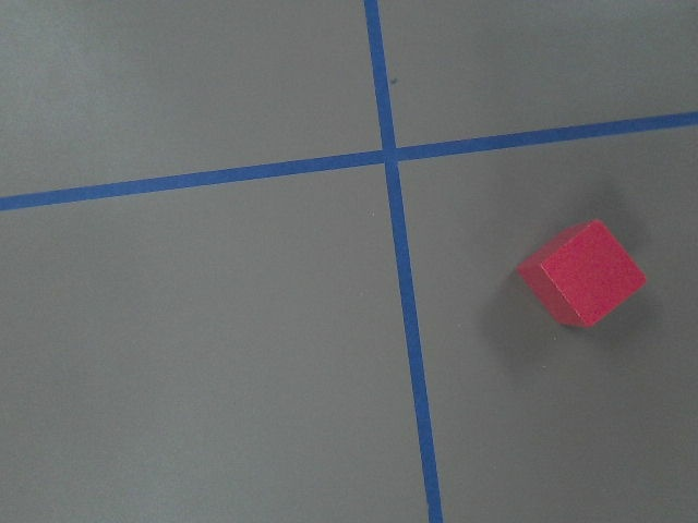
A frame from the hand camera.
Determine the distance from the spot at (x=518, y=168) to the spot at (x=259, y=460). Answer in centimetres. 28.7 cm
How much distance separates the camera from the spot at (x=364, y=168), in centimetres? 37.5 cm
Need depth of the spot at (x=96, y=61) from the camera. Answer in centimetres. 38.1 cm
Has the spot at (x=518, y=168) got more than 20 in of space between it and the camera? no
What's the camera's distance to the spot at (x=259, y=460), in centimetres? 37.0 cm
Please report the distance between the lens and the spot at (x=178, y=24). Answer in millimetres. 381 mm
